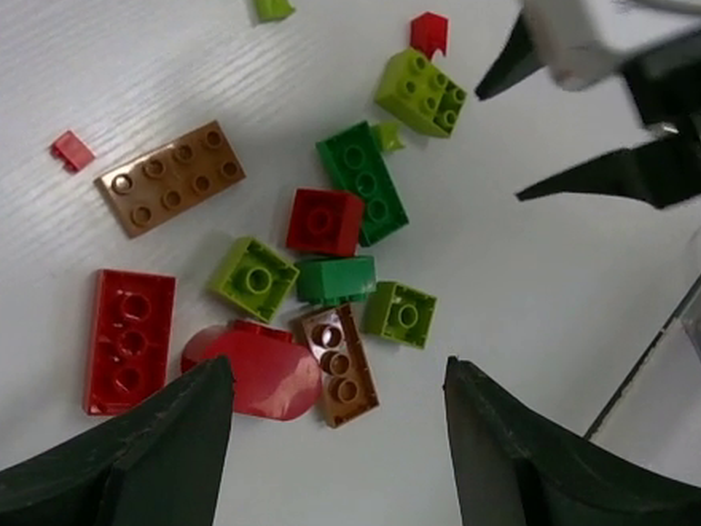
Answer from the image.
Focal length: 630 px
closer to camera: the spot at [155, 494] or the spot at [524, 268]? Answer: The spot at [155, 494]
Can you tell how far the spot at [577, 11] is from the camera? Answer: ~14 centimeters
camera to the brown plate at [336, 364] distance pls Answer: ~35 centimeters
